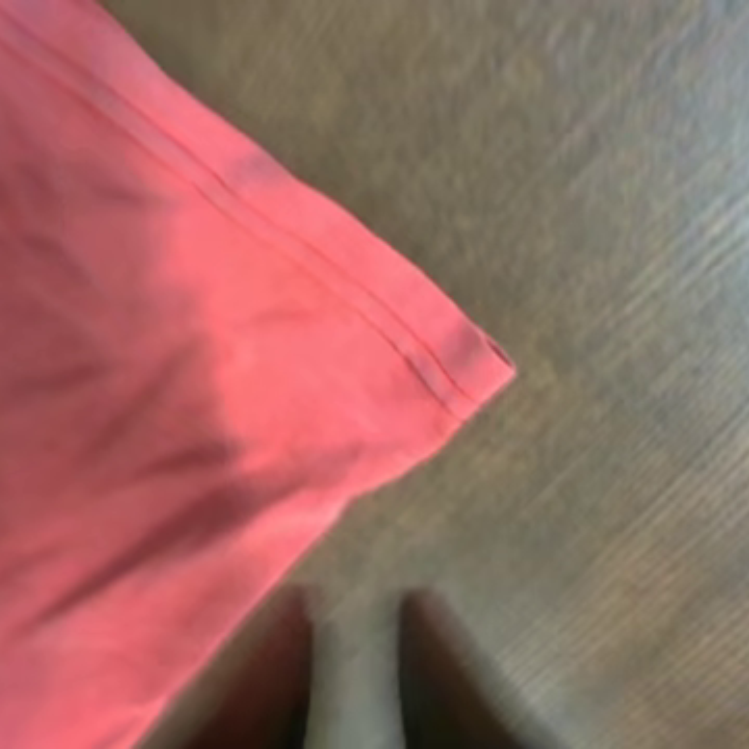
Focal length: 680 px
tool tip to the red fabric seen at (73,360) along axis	0.108 m
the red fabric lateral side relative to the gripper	Left
